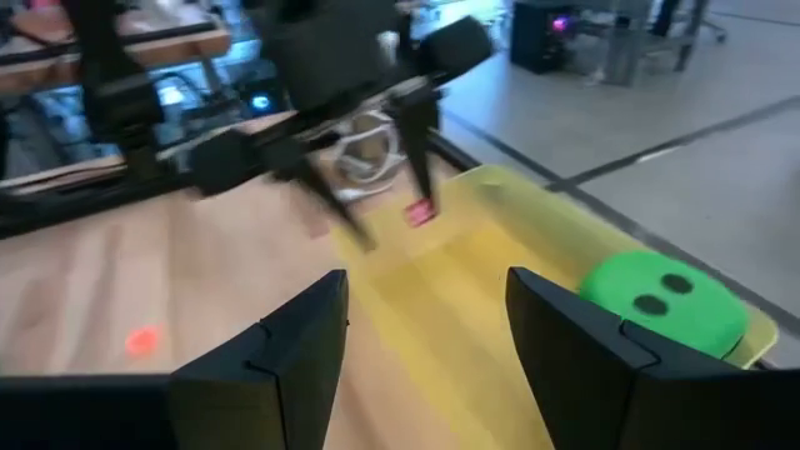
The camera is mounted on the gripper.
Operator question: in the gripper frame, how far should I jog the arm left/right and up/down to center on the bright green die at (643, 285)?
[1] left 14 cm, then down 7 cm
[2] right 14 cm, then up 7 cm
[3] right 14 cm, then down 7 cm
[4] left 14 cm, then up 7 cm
[3] right 14 cm, then down 7 cm
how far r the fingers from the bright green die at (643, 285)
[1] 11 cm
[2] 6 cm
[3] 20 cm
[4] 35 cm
[3] 20 cm
